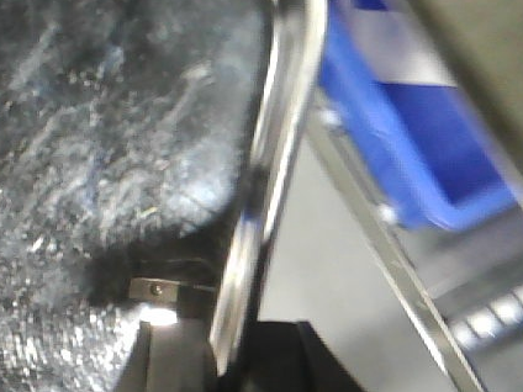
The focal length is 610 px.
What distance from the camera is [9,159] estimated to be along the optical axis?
0.483 ft

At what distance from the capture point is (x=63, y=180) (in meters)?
0.15

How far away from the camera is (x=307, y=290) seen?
1023 millimetres

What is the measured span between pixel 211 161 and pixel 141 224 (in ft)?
0.08

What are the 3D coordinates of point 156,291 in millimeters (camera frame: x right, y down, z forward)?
(-25, 23, 145)

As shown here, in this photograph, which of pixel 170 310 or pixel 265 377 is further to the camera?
pixel 170 310

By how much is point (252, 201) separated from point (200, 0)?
1.90 inches

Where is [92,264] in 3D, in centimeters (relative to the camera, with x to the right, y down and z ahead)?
(-4.1, 1.7, 14.6)

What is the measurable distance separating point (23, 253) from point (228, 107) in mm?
62

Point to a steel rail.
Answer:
[480,47]

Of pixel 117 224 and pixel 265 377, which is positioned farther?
pixel 117 224

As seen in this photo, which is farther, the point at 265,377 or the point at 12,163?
the point at 12,163

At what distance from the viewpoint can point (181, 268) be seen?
0.472 feet

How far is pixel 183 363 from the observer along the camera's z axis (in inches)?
3.72

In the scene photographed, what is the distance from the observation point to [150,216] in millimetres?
146

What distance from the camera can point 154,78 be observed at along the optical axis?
0.479 ft

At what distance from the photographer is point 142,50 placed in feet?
0.48

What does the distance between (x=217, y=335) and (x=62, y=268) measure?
0.162 ft
